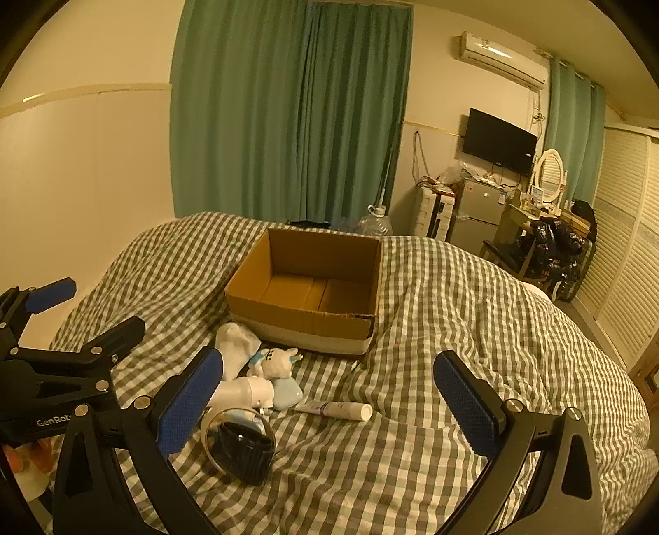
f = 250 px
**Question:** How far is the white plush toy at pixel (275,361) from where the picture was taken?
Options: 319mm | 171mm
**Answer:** 319mm

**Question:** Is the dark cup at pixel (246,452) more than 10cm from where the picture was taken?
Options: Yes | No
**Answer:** Yes

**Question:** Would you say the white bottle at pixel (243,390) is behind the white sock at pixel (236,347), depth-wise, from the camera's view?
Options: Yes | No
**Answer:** No

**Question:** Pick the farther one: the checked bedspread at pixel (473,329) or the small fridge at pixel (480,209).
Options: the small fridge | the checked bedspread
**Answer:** the small fridge

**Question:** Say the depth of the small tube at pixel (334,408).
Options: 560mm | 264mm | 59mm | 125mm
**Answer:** 264mm

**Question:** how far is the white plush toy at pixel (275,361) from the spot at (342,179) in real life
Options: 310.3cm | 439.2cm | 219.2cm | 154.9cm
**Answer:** 219.2cm

